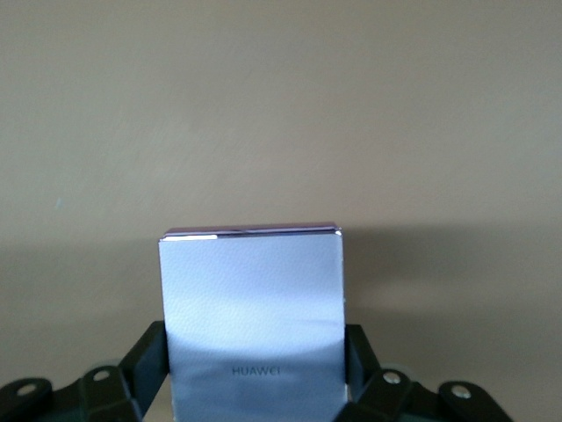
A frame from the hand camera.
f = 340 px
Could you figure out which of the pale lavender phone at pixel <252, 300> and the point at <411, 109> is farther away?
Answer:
My answer is the point at <411, 109>.
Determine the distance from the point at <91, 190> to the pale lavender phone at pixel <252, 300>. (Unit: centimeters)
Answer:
roughly 13.2 cm
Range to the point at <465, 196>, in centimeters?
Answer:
Close to 19.8 cm.
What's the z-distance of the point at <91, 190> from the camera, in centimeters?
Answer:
The depth is 20.4 cm.
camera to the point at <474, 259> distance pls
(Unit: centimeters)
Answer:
19.9 cm.
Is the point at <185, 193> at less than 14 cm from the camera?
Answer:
no
